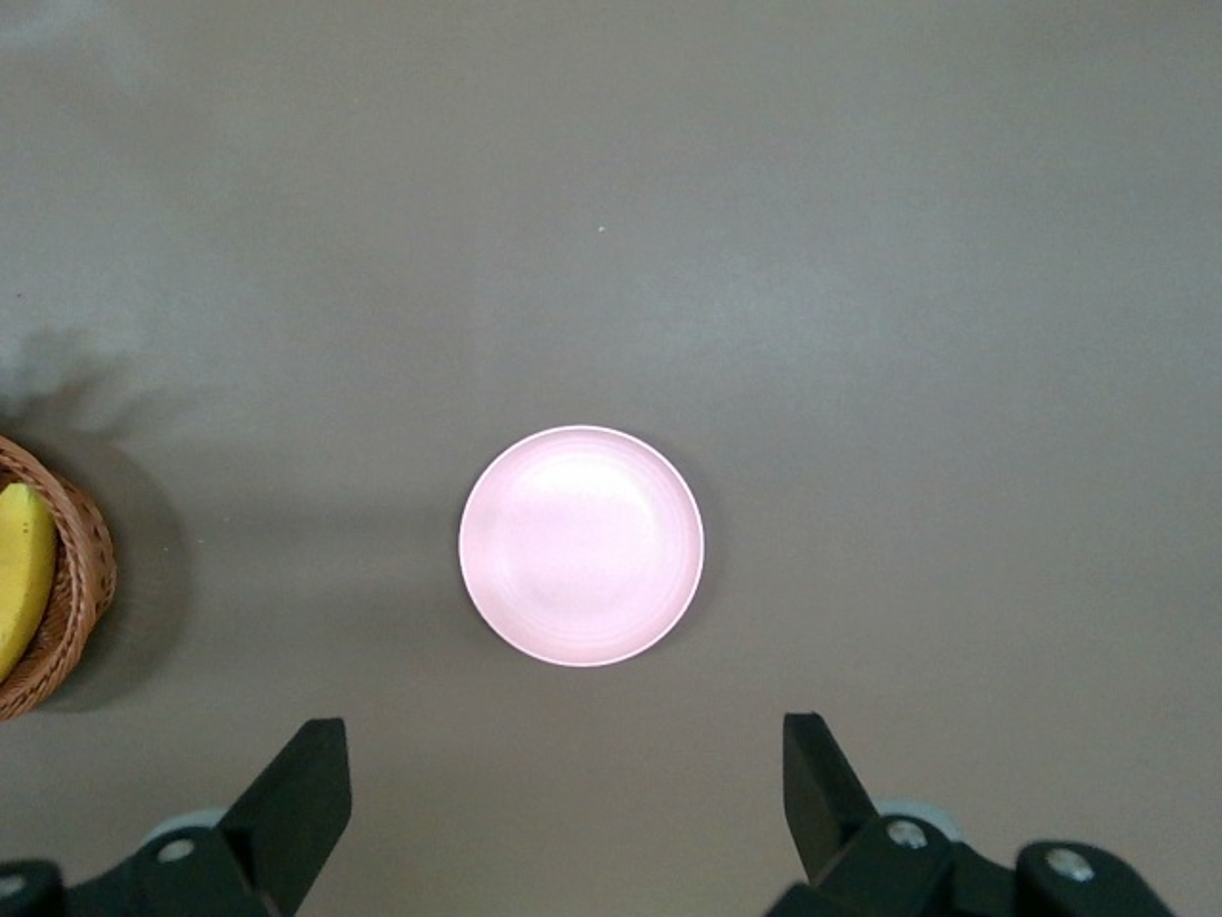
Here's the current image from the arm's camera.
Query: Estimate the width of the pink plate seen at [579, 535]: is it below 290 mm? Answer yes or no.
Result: yes
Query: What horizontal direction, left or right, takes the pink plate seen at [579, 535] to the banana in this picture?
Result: left
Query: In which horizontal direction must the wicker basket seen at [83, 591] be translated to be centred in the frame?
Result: right
